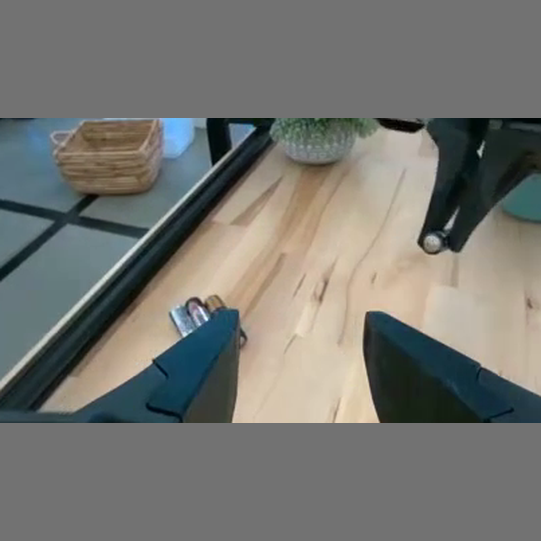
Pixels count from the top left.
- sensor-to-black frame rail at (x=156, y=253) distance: 39.2cm
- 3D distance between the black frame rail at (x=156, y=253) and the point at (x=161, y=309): 6.1cm
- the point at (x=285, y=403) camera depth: 28.5cm
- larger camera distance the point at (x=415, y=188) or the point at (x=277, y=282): The point at (x=415, y=188)
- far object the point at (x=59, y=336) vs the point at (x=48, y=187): The point at (x=48, y=187)
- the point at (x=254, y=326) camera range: 33.5cm
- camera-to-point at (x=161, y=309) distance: 35.6cm
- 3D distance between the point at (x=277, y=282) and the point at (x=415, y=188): 19.9cm
